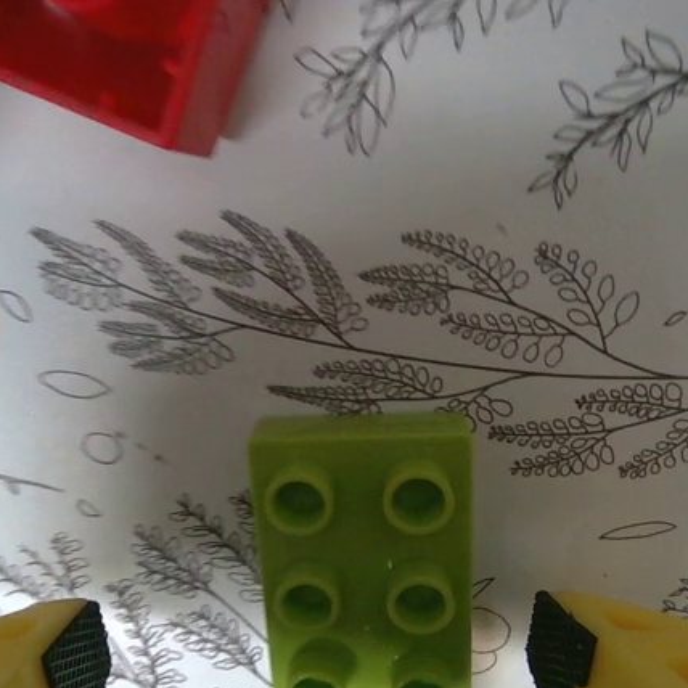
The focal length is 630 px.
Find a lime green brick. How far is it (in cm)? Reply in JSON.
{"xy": [364, 497], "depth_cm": 8.7}
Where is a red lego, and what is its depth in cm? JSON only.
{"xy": [106, 49], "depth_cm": 7.8}
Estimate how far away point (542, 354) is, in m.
0.09
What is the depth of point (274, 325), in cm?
9.3
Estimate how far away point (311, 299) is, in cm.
9.1
